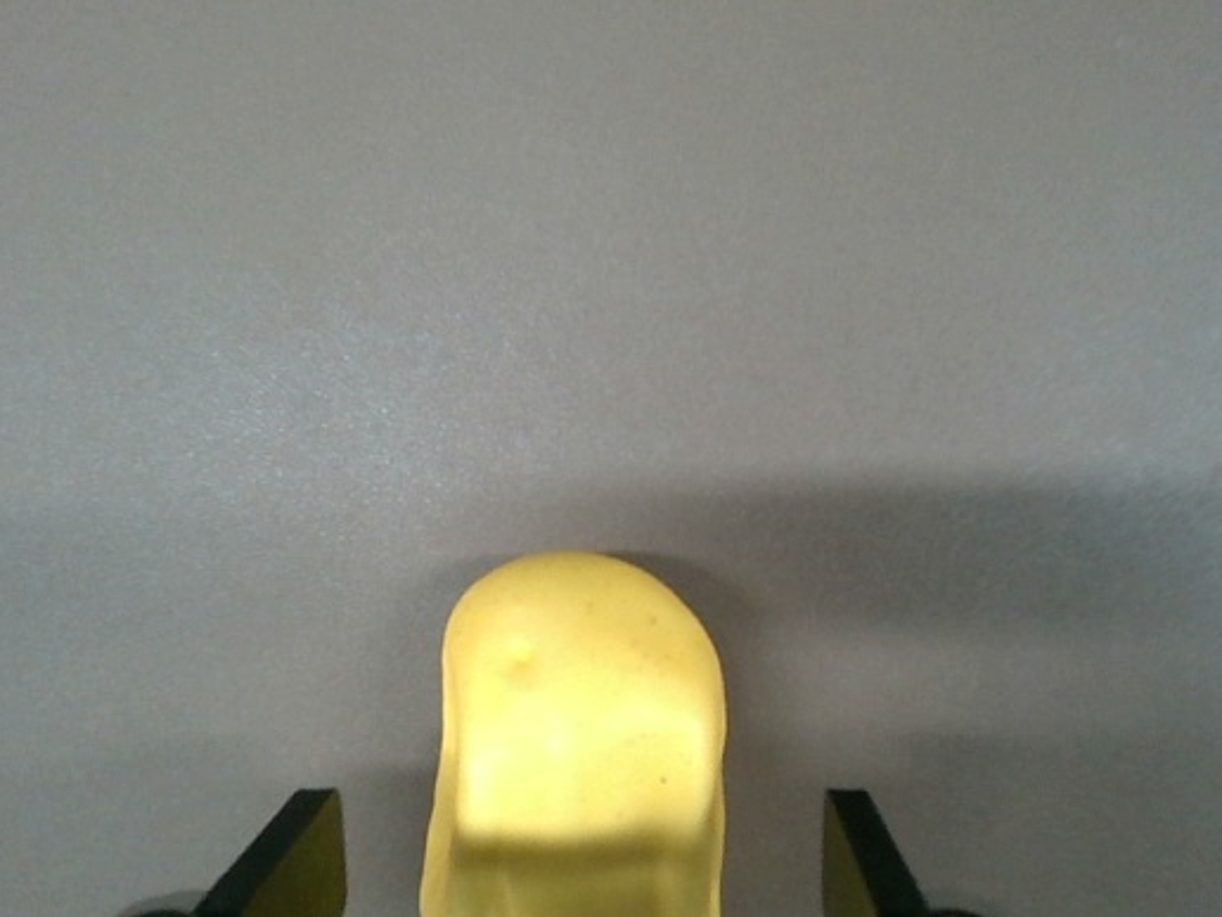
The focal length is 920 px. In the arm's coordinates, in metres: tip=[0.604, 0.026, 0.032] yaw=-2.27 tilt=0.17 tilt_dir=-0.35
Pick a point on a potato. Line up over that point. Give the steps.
Potato: pixel (576, 811)
Spot straight below the gripper: (584, 859)
Gap right in the image ≈ 0.001 m
Gap up in the image ≈ 0.013 m
Image right, in the arm's axes = (cos(yaw), sin(yaw)) = (cos(-2.27), sin(-2.27)) = (-0.644, -0.765)
Image up, in the arm's axes = (-sin(yaw), cos(yaw)) = (0.765, -0.644)
Move = gap right × image right + gap up × image up = 0.001 × (-0.644, -0.765) + 0.013 × (0.765, -0.644) = (0.009, -0.009) m
Target = tip + move = (0.604, 0.026) + (0.009, -0.009) = (0.613, 0.017) m
Distance to move = √(0.009² + (-0.009)²) = 0.013 m
Lined up to begin with (within 0.02 m)? 0.013 < 0.02, so yes
